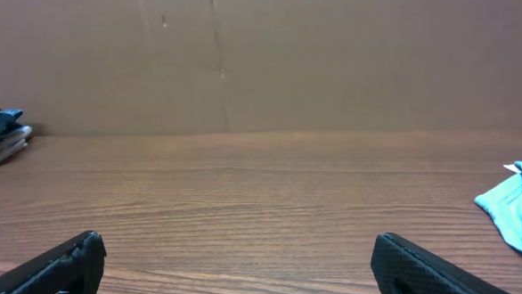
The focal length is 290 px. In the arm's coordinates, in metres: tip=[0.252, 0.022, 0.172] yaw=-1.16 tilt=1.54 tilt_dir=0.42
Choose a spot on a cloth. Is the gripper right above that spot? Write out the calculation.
Cloth: pixel (502, 200)
Where the gripper would land: below the picture
Offset right in the picture ≈ 0.316 m
Offset up in the picture ≈ 0.221 m
Picture right, in the arm's axes = (cos(yaw), sin(yaw)) = (cos(-1.16), sin(-1.16)) = (0.399, -0.917)
Picture up, in the arm's axes = (-sin(yaw), cos(yaw)) = (0.917, 0.399)
Move = offset right · picture right + offset up · picture up = 0.316 · (0.399, -0.917) + 0.221 · (0.917, 0.399) = (0.329, -0.202) m
New position = tip + move = (0.252, 0.022) + (0.329, -0.202) = (0.581, -0.180) m
Distance to move = √(0.329² + (-0.202)²) = 0.386 m
Lined up (within 0.02 m)? 0.386 ≥ 0.02, so no
